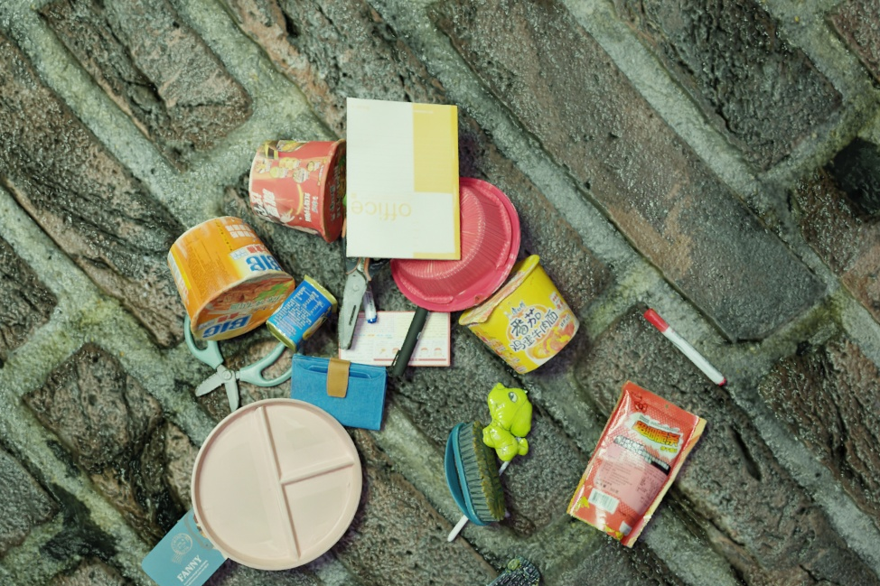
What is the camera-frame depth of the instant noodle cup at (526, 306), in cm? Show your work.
Edge pixels: (461, 325), (538, 256)
True size parallel to the image plane ≈ 14.0 cm
Size in the image = √((538 - 461)² + (325 - 256)²) = 103 px
Focal length ≈ 830 px
Depth = focal length · true size / size in the image = 830 · 14.0 / 103 = 112.8 cm
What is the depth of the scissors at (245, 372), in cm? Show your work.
Edge pixels: (188, 347), (287, 347)
True size parallel to the image plane ≈ 14.0 cm
Size in the image = 287 - 188 = 99 px
Depth = focal length · true size / size in the image = 830 · 14.0 / 99 = 117.4 cm
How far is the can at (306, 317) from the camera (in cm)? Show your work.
Edge pixels: (325, 288), (279, 339)
True size parallel to the image plane ≈ 9.3 cm
Size in the image = √((325 - 279)² + (339 - 288)²) = 69 px
Depth = focal length · true size / size in the image = 830 · 9.3 / 69 = 111.9 cm
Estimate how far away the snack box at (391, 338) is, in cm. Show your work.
Edge pixels: (338, 349), (450, 352)
True size parallel to the image plane ≈ 15.7 cm
Size in the image = √((450 - 338)² + (352 - 349)²) = 112 px
Depth = focal length · true size / size in the image = 830 · 15.7 / 112 = 116.3 cm
